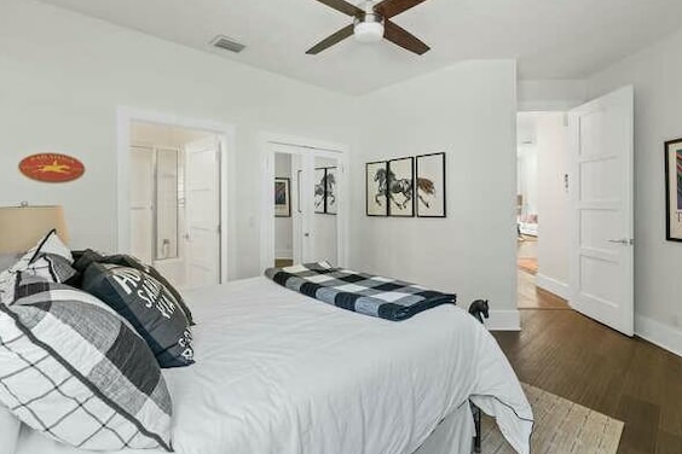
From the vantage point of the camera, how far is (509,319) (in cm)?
359

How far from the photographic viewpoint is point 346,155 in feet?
15.2

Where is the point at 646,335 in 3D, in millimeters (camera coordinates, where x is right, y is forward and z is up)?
(2869, 3316, -1011)

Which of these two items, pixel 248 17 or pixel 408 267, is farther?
pixel 408 267

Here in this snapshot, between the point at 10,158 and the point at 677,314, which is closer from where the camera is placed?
the point at 10,158

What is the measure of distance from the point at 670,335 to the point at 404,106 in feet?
11.0

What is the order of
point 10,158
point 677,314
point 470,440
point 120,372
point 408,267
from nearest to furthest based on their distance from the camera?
point 120,372
point 470,440
point 10,158
point 677,314
point 408,267

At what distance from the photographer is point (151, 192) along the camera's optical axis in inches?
202

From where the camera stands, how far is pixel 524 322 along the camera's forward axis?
378cm

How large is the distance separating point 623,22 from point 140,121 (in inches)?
160

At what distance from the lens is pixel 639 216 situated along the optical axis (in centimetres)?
342

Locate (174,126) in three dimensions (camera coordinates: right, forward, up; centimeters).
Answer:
(-149, 320, 91)

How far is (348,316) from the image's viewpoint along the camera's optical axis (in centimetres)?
170

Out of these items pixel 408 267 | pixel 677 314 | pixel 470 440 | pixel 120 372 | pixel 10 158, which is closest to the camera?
pixel 120 372

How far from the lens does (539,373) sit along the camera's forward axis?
2.68 metres

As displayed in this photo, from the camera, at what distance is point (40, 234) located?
2.08 metres

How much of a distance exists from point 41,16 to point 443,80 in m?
3.47

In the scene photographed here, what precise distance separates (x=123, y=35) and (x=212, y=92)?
78 centimetres

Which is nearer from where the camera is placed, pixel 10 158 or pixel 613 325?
pixel 10 158

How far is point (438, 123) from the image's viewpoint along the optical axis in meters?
3.90

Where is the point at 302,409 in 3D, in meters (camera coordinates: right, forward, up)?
(-0.11, 1.05, -0.53)

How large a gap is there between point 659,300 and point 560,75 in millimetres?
2537

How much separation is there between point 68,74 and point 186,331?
8.15 ft
